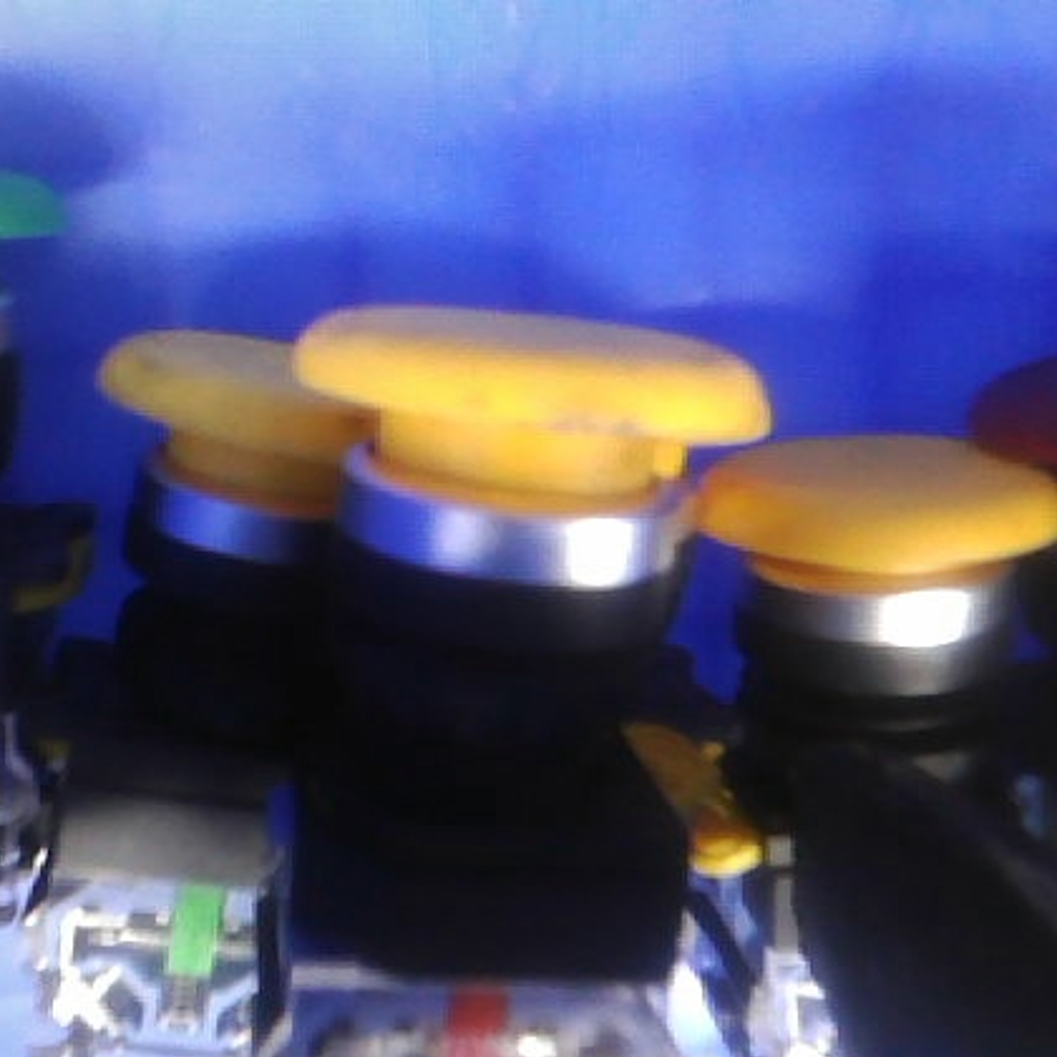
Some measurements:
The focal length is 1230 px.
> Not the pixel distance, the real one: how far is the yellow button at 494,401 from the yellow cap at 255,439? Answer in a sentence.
It's about 0.031m.
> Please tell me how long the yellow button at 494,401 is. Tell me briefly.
close to 0.037m
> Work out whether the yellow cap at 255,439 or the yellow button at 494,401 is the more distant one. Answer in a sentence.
My answer is the yellow cap.
